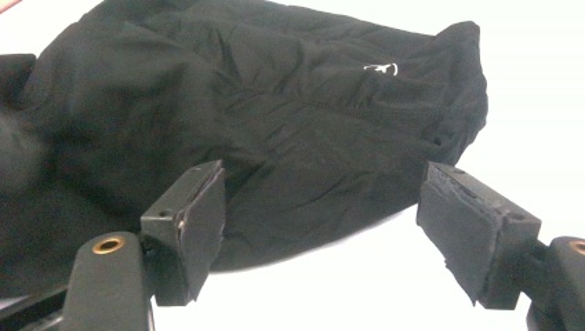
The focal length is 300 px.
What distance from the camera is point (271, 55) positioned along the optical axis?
0.225m

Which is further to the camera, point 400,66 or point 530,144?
point 400,66

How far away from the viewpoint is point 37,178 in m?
0.184

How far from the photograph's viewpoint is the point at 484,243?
6.8 centimetres

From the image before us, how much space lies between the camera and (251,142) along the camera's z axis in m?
0.186

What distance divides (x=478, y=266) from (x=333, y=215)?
0.091m

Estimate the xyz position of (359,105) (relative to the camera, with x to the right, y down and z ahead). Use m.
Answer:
(0.042, -0.037, 0.189)

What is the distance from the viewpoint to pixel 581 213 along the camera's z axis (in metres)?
0.150

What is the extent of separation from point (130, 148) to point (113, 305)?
0.541ft

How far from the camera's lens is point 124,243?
0.064 m

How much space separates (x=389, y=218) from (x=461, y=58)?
0.399 ft

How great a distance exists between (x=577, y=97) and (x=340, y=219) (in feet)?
0.572

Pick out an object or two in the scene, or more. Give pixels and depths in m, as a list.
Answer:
- garment (276, 104): 0.201 m

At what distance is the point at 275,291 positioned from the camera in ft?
0.473

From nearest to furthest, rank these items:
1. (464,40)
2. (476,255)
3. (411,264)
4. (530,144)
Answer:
(476,255), (411,264), (530,144), (464,40)

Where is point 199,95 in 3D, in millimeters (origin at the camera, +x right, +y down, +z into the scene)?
(-63, -47, 204)

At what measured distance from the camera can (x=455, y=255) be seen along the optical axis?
0.079 meters

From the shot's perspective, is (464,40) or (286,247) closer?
(286,247)
